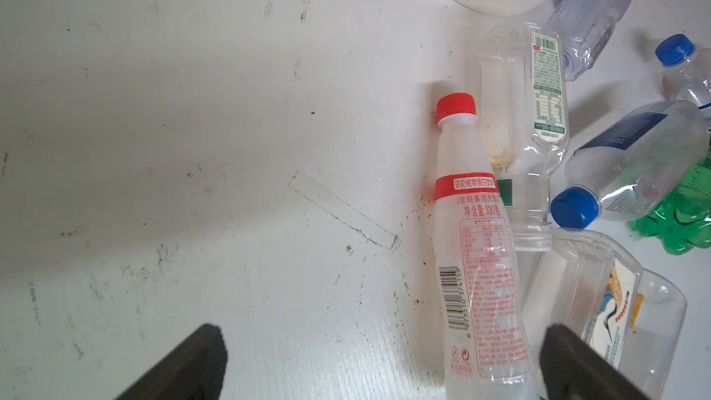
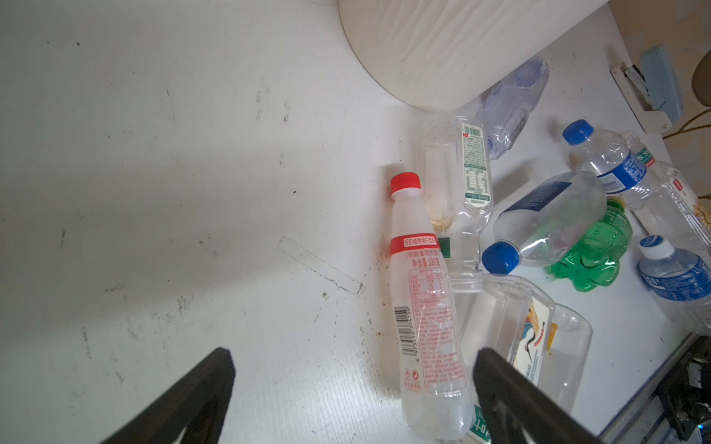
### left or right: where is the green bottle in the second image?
right

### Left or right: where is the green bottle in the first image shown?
right

